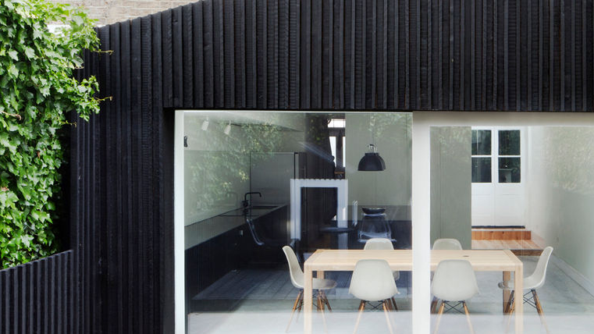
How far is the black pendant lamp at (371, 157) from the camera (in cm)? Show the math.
Opposite edges: (357, 166), (386, 166)
Actual size ~ 24.1 cm
Size in pixels = 386 - 357 = 29 px
Focal length ~ 600 px
Depth = focal length * actual size / size in pixels = 600 * 24.1 / 29 = 498.6 cm
